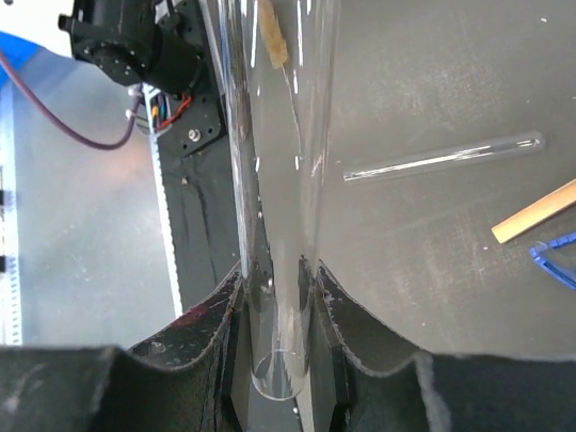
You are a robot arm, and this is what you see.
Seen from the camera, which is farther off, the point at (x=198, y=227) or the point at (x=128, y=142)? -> The point at (x=128, y=142) is farther.
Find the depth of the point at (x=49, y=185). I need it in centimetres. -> 64.9 centimeters, roughly.
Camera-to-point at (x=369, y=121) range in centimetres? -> Estimated at 36.1 centimeters.
